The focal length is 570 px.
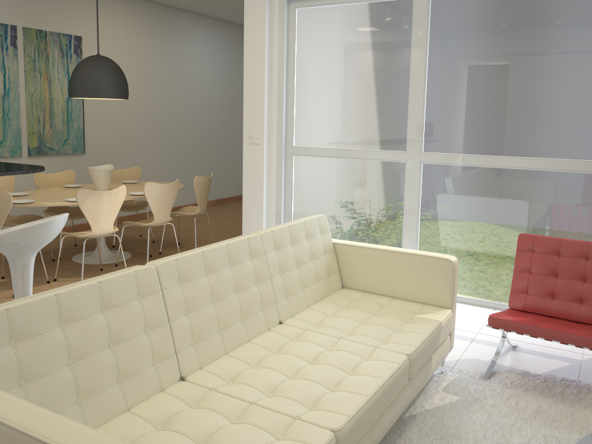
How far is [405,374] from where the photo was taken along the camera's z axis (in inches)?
105

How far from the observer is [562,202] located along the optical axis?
4395mm

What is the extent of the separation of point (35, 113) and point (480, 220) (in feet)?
17.2

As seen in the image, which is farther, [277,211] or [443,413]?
[277,211]

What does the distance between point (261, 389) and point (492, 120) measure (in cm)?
318

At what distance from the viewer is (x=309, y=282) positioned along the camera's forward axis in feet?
11.2

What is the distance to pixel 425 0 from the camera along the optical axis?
4.67 meters

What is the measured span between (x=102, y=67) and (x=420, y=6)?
10.4ft

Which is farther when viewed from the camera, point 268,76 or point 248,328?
point 268,76

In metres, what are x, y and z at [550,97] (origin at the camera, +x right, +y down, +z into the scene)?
(1.97, -0.96, 4.32)

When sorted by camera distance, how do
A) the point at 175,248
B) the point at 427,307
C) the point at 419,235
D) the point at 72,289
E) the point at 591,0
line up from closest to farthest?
the point at 72,289, the point at 427,307, the point at 591,0, the point at 419,235, the point at 175,248

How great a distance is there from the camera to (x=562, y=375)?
3.55 metres

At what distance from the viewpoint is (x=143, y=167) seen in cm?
841

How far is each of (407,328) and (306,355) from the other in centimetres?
67

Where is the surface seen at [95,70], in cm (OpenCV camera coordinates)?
(-202, -152, 565)

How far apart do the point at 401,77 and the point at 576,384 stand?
2.77 metres

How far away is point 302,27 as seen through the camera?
5298 mm

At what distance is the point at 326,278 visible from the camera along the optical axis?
11.7 ft

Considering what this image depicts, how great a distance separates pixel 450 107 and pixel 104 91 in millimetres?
3388

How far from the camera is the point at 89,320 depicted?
6.81 ft

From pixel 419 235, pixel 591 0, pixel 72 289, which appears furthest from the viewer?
pixel 419 235

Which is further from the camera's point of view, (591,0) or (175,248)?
(175,248)

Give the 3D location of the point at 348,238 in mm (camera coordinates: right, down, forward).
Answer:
(501, 156, 5376)
